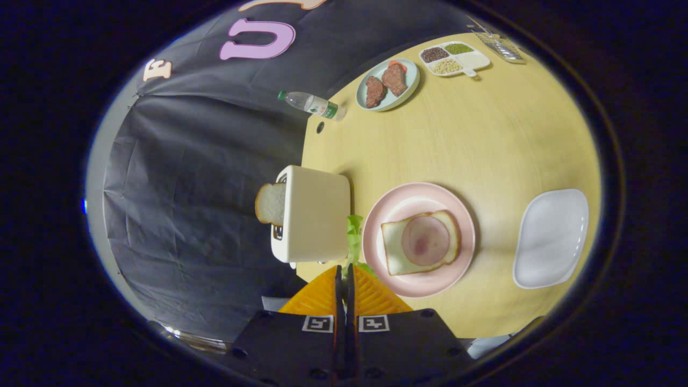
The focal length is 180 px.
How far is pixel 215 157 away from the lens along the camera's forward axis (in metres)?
0.711

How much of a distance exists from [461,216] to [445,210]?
0.028 meters

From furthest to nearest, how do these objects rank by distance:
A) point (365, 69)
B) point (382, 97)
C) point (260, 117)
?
point (260, 117) > point (365, 69) > point (382, 97)

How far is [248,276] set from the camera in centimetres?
78.9

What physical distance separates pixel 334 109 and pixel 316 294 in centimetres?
55.7

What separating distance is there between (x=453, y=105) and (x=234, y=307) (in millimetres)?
1389

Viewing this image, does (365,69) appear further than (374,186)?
Yes

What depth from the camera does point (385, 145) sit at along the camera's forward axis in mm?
369

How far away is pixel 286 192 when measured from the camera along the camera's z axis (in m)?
0.332

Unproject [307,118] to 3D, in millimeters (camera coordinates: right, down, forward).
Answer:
(-235, -529, 873)

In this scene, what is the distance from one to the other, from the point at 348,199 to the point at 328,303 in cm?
34.0

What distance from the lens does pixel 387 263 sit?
0.303 metres

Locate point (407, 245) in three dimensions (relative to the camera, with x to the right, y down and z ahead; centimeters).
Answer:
(9.8, 8.6, 27.5)

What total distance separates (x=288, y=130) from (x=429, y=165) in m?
0.872

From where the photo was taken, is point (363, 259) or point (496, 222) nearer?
point (496, 222)

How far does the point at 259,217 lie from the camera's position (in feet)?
1.084

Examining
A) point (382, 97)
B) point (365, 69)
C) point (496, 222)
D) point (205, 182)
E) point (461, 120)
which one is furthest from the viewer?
point (205, 182)

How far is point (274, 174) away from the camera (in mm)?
908

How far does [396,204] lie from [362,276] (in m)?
0.215

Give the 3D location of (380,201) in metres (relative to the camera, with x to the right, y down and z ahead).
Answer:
(0.058, 0.003, 0.318)

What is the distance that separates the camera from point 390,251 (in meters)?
0.299

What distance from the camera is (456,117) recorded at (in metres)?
0.237
